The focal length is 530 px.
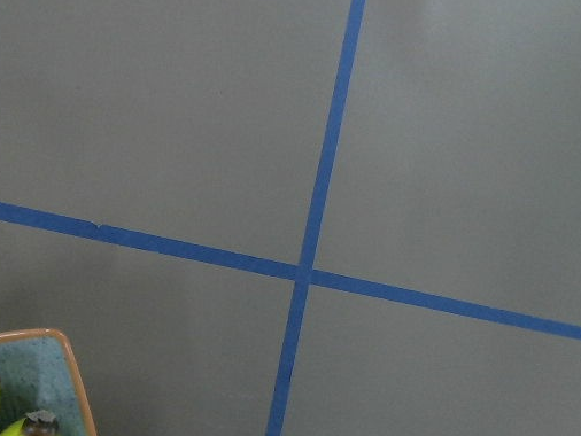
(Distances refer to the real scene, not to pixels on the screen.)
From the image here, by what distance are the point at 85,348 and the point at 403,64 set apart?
284mm

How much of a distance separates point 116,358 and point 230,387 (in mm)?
72

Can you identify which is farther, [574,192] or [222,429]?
[574,192]

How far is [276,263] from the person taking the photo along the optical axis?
34.9 cm

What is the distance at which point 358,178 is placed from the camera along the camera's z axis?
1.211 feet

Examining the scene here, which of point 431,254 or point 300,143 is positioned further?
point 431,254

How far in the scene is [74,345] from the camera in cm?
31.1

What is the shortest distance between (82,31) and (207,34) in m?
0.077

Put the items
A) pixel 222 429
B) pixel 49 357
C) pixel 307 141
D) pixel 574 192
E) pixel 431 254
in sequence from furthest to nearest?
pixel 574 192
pixel 431 254
pixel 307 141
pixel 222 429
pixel 49 357

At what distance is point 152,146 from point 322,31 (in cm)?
14.2

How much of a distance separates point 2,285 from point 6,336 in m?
0.067

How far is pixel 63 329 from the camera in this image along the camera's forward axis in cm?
31.0

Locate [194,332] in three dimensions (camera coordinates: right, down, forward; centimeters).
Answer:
(-6.0, 7.1, 33.2)

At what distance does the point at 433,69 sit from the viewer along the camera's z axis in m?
0.390

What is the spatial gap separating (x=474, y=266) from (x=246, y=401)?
0.188 m

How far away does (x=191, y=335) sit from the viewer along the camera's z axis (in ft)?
1.086

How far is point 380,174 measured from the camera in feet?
1.227

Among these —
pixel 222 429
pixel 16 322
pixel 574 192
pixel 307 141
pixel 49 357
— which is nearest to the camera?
pixel 49 357

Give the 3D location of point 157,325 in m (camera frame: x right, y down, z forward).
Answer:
(-0.081, 0.065, 0.325)

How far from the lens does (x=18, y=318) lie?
303 mm

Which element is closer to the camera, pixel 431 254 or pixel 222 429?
pixel 222 429

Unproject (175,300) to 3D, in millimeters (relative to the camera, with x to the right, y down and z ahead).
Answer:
(-71, 51, 329)

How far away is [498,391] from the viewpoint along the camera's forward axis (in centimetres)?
39.4
